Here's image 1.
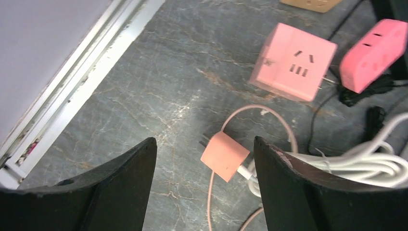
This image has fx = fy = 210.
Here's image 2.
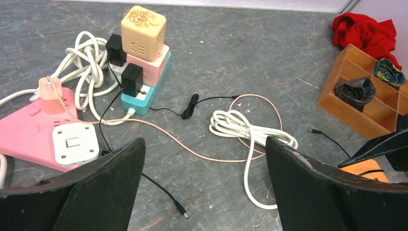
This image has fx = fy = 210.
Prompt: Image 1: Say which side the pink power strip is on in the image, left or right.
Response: right

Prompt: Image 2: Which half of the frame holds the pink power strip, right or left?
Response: left

